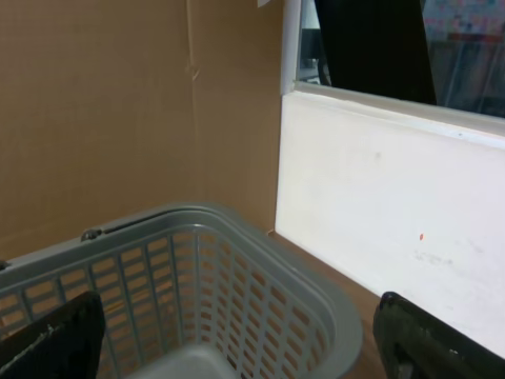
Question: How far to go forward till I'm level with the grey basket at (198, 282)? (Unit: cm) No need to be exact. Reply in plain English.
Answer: Depth-wise, along the approach, the grey basket at (198, 282) lies in front of the fingers by 31 centimetres.

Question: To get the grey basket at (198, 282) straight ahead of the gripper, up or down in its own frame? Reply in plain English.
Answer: In the tool frame, pointing straight at the grey basket at (198, 282) requires the gripper to move down.

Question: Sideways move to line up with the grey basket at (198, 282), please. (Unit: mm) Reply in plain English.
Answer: Compared with the fingertips, the grey basket at (198, 282) sits off to the side by 56 millimetres to the left.

